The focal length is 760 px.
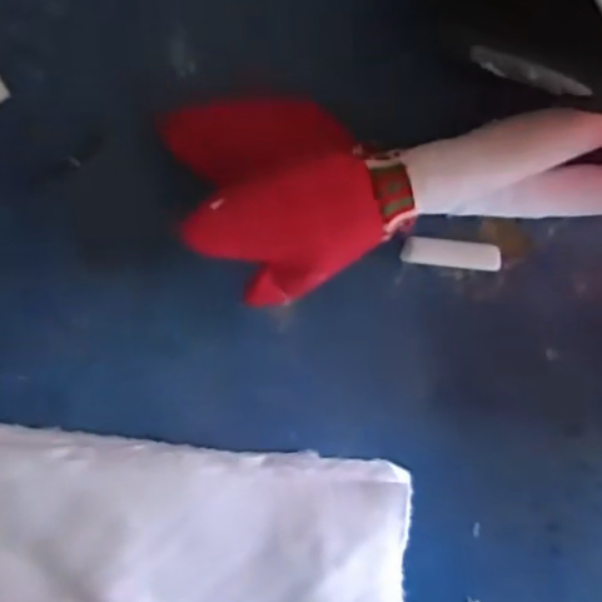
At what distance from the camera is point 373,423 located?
1.514ft

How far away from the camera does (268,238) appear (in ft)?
1.21

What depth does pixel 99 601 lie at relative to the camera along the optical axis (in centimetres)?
37.7

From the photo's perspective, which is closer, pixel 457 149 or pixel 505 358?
pixel 457 149

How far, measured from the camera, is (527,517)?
0.49m

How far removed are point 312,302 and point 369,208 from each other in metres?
0.09

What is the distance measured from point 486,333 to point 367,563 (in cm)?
15.4

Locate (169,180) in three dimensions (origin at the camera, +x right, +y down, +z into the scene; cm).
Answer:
(-7.3, -6.6, 42.1)

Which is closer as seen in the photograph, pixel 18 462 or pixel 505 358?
pixel 18 462

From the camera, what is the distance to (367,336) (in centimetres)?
45.2

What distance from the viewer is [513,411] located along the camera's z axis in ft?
1.56

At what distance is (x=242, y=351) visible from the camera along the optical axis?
1.436 ft

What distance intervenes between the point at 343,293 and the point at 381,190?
9.2cm

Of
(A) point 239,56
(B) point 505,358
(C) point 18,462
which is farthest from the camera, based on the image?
(B) point 505,358

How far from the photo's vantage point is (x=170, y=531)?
385mm

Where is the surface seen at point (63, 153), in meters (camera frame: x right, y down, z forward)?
(-0.127, -0.079, 0.406)

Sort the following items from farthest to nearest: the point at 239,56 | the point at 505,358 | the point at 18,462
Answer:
the point at 505,358, the point at 239,56, the point at 18,462

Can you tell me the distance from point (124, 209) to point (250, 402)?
0.430 feet

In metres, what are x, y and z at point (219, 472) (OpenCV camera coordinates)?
(-0.042, 0.088, 0.389)

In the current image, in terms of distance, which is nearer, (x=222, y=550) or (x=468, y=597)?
(x=222, y=550)

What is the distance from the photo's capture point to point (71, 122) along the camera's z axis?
404mm

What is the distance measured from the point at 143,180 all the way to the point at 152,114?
36 mm

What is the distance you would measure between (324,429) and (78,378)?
14.6 centimetres
